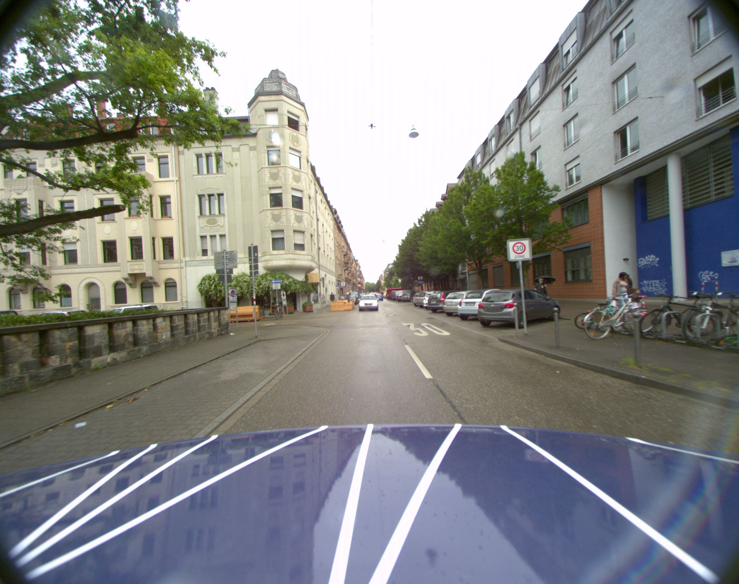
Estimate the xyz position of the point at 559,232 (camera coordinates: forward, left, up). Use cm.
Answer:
(1554, -1131, 374)

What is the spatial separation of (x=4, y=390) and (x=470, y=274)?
3891 centimetres

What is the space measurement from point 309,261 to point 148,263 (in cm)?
1335

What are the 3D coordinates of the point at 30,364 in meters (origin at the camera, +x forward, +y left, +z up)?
(4.56, 5.98, -1.22)

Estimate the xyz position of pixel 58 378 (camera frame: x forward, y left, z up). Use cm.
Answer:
(493, 594, -159)

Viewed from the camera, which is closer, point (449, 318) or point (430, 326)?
point (430, 326)

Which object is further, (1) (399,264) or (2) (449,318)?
(1) (399,264)

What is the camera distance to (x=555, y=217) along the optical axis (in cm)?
1940

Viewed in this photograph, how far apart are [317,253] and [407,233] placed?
1728cm

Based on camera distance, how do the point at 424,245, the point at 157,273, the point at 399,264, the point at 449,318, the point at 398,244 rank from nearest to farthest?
the point at 449,318 < the point at 157,273 < the point at 424,245 < the point at 398,244 < the point at 399,264

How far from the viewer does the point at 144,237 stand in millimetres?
21843

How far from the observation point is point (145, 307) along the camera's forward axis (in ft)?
64.1

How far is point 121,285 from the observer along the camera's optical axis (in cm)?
2294

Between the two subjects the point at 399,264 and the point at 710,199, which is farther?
the point at 399,264

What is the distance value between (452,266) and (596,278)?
14.0 metres

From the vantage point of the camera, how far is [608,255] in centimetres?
1548

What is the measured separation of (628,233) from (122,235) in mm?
36895

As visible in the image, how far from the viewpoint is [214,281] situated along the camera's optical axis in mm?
21514

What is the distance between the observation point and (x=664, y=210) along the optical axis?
13.4 m

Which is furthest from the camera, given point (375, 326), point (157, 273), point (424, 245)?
point (424, 245)

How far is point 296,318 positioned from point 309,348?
12.9 m

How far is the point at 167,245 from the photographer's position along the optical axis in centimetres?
2285

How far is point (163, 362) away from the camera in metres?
6.78
